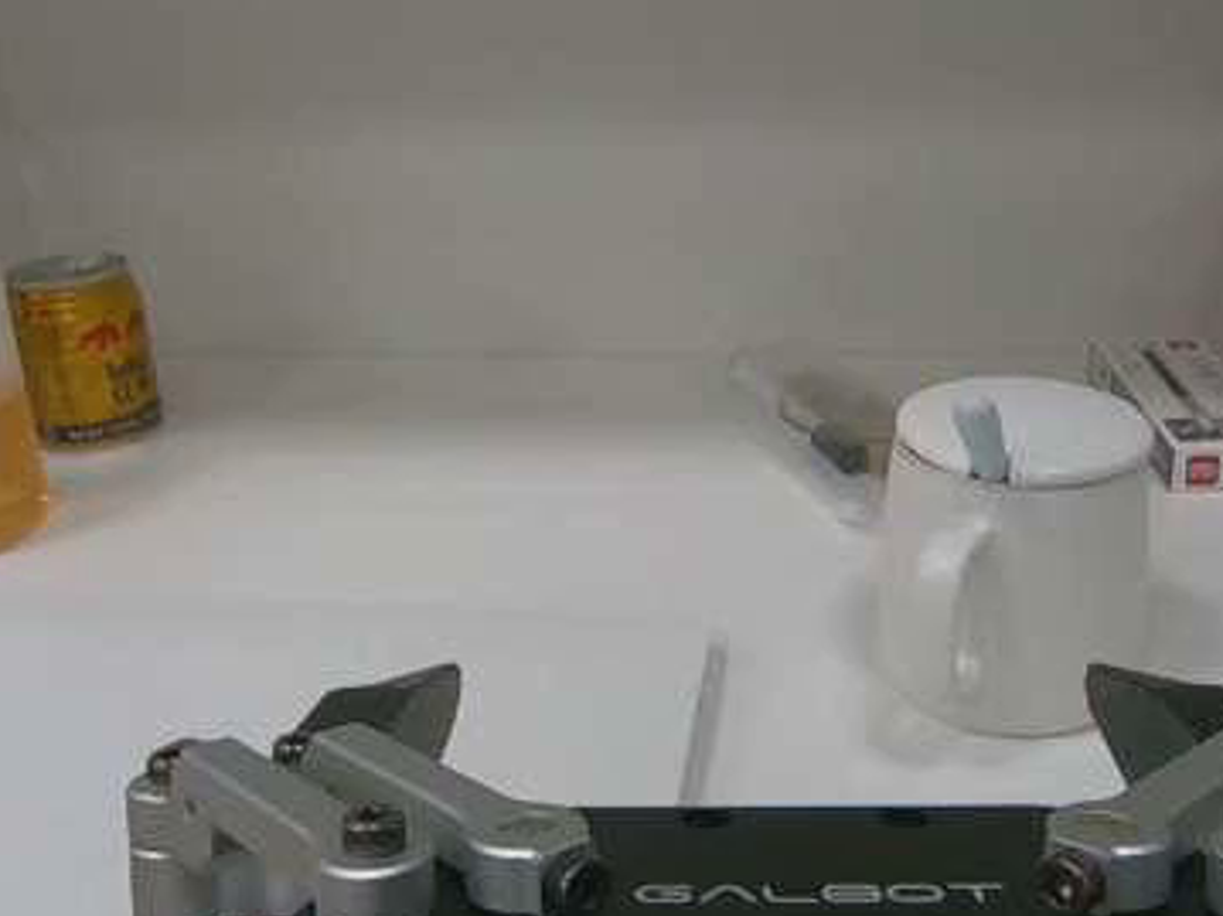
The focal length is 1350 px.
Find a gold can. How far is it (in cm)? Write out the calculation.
Location: (83, 349)
Edges: (68, 257), (102, 441)
Apparent size = √((102 − 68)² + (441 − 257)²) = 187 px
True size ≈ 9.5 cm
Depth = focal length × true size / apparent size = 1350 × 9.5 / 187 = 68.6 cm
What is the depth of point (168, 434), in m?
0.710
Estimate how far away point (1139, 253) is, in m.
0.754
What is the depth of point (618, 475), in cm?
64.3
